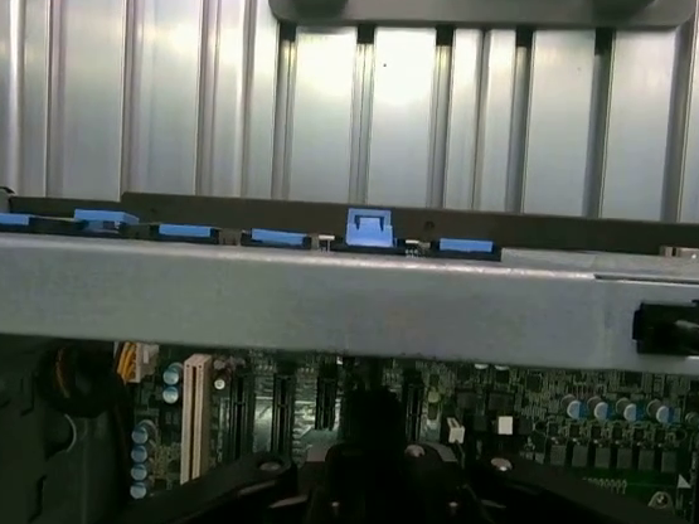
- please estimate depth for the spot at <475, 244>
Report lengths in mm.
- 107 millimeters.
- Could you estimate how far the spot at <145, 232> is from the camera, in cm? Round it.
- 11 centimeters.
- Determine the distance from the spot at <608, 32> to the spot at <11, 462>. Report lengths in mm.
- 317 millimeters.
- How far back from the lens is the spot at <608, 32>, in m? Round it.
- 0.25 meters.
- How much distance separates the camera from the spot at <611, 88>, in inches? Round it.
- 10 inches.
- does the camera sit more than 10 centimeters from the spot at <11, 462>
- Yes.
